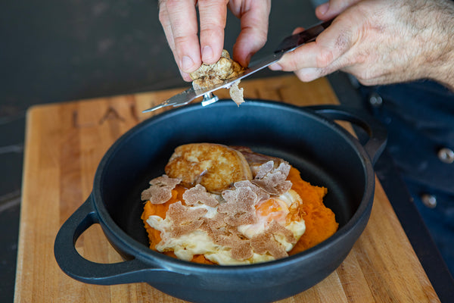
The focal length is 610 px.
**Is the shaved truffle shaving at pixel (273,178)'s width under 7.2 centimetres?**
yes

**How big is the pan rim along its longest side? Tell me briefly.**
Estimated 20.3 centimetres.

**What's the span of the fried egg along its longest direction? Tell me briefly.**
Probably 11.7 centimetres.

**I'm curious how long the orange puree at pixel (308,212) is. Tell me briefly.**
Looks like 15.8 centimetres.

